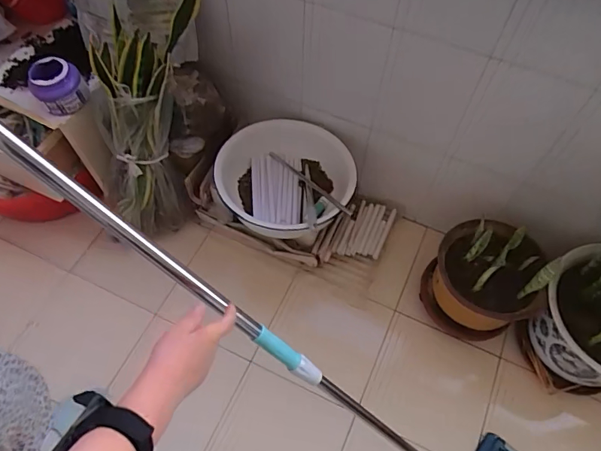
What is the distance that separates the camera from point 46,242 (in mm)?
1380

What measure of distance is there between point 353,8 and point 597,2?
0.40 metres

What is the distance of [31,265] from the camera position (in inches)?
53.14

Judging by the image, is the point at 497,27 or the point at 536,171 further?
the point at 536,171

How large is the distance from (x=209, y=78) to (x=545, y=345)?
1.11 metres

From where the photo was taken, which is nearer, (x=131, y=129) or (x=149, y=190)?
(x=131, y=129)

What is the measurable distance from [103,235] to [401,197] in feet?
2.91

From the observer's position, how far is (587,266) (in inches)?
41.20

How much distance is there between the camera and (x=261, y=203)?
1.18 m

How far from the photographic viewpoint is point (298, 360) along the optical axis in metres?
0.71

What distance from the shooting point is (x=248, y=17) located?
105.8cm

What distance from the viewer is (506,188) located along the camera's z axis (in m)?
1.12

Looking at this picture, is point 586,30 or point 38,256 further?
point 38,256

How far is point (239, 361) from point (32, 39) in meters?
0.99

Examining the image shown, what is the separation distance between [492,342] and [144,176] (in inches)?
39.27

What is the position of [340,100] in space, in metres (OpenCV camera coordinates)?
(0.100, -0.313, 1.137)

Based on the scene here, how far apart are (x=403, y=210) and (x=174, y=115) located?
2.285ft

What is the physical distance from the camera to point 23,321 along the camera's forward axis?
4.187ft

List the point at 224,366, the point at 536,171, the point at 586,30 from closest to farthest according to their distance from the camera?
1. the point at 586,30
2. the point at 536,171
3. the point at 224,366

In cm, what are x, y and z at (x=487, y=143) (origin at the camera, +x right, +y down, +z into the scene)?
(42.7, -18.7, 103.3)

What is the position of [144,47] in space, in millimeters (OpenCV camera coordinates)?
(-319, -365, 928)

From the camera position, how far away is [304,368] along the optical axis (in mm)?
721

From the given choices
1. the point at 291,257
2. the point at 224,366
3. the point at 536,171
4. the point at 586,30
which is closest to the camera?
the point at 586,30
